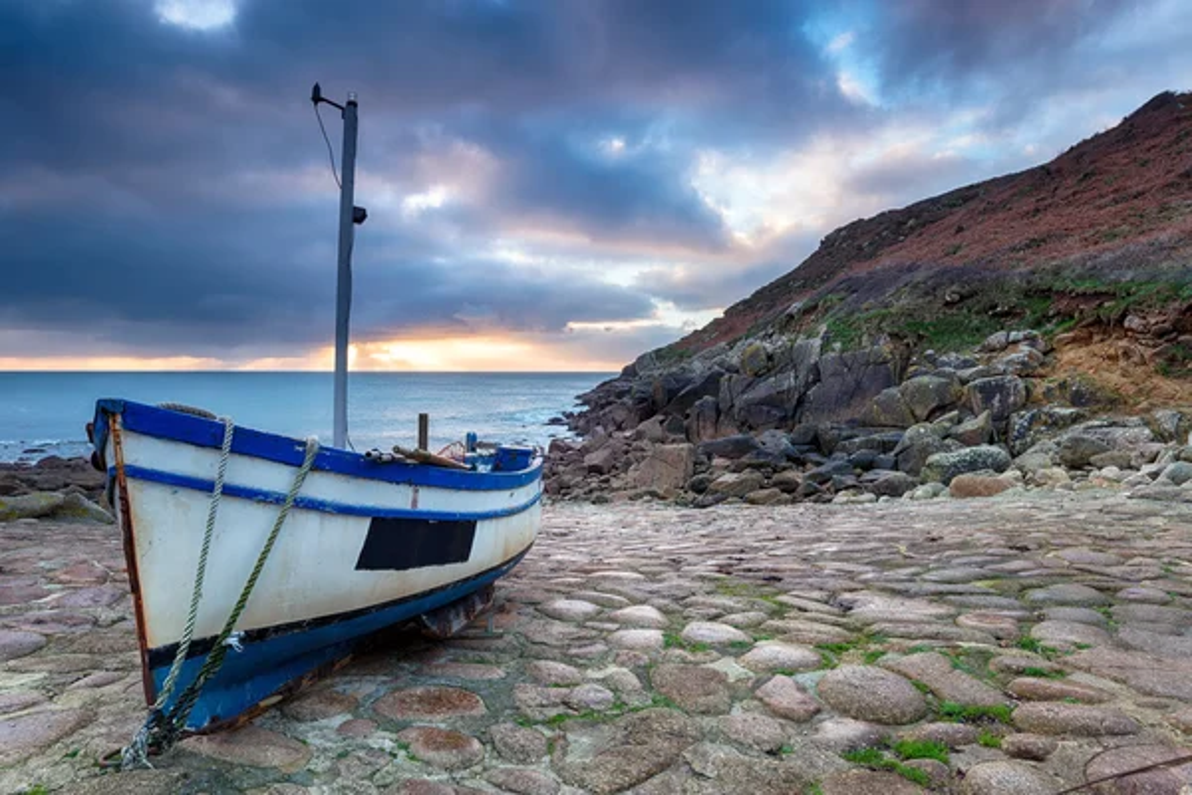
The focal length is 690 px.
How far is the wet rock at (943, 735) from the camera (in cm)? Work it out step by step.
Edges: (899, 732), (975, 742)
Actual size ~ 33.2 cm
Size in the image = sqrt((975 - 899)**2 + (742 - 732)**2) = 77 px
Depth = focal length * actual size / size in the image = 690 * 33.2 / 77 = 297.5 cm
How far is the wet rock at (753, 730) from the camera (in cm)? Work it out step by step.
Edges: (721, 718), (787, 742)
Actual size ~ 31.7 cm
Size in the image = sqrt((787 - 721)**2 + (742 - 718)**2) = 70 px
Depth = focal length * actual size / size in the image = 690 * 31.7 / 70 = 312.5 cm
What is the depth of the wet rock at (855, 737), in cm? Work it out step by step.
Edges: (817, 724), (888, 739)
Actual size ~ 31.6 cm
Size in the image = sqrt((888 - 817)**2 + (739 - 724)**2) = 73 px
Depth = focal length * actual size / size in the image = 690 * 31.6 / 73 = 298.7 cm
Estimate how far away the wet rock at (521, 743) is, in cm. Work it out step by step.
Edges: (489, 735), (547, 750)
Actual size ~ 26.8 cm
Size in the image = sqrt((547 - 489)**2 + (750 - 735)**2) = 60 px
Depth = focal length * actual size / size in the image = 690 * 26.8 / 60 = 308.2 cm
